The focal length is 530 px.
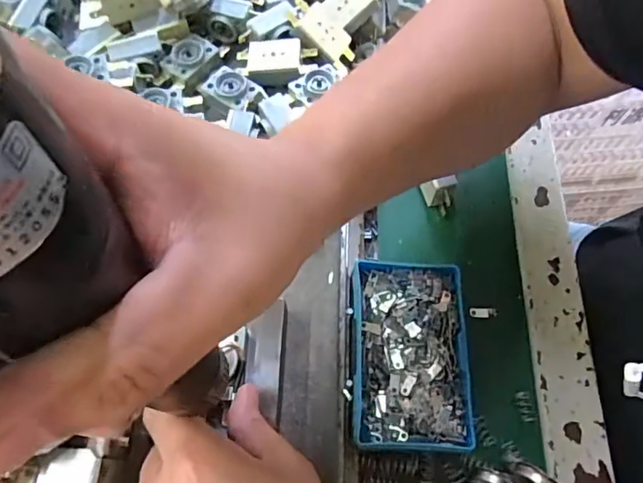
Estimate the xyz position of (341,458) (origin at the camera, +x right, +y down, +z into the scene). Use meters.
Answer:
(0.011, 0.122, 0.299)

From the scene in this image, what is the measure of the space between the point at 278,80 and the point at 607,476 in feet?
1.099

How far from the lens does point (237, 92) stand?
369 mm

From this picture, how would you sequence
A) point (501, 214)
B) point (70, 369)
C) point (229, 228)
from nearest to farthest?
point (70, 369) < point (229, 228) < point (501, 214)

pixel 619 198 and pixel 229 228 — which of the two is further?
pixel 619 198

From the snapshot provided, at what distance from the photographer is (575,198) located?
0.910m

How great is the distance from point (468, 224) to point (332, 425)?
17.7 centimetres

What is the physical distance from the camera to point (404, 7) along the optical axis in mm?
410

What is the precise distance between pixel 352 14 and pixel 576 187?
2.121ft

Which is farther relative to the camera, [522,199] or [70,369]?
[522,199]

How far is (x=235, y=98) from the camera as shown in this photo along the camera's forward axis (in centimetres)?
36.8

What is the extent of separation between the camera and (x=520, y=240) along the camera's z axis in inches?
15.00

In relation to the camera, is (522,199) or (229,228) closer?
(229,228)

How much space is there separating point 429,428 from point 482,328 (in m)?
0.080

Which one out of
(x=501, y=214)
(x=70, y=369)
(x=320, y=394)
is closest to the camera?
(x=70, y=369)

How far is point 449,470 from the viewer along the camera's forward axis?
313mm

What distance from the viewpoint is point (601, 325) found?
1.263ft

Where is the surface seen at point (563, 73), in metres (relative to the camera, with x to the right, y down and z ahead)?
(0.134, -0.092, 0.290)

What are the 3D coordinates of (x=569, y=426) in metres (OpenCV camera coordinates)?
(0.155, 0.115, 0.328)

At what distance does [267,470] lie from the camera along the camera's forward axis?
0.709 feet

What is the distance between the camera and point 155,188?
11.5cm

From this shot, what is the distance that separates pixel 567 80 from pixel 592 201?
0.720 m

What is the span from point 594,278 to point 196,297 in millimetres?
372
